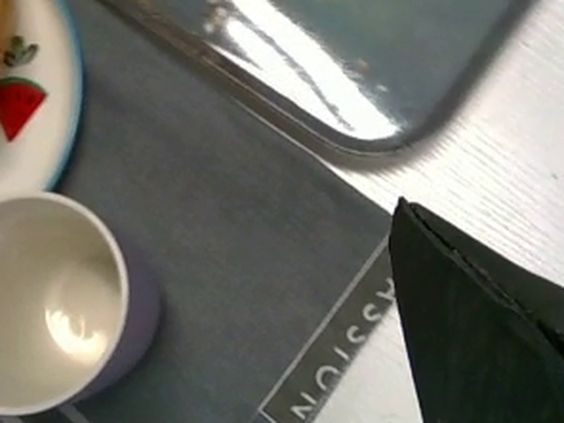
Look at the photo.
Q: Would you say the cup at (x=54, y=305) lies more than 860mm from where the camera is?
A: no
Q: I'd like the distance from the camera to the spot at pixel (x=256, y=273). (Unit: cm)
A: It's about 36.7cm away.
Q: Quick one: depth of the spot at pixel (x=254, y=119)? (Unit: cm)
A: 37.6cm.
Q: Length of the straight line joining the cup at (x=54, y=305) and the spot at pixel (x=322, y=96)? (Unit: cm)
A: I get 17.0cm.
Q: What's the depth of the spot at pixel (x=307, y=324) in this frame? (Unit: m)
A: I'd say 0.360m.
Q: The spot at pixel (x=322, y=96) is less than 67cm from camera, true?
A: yes
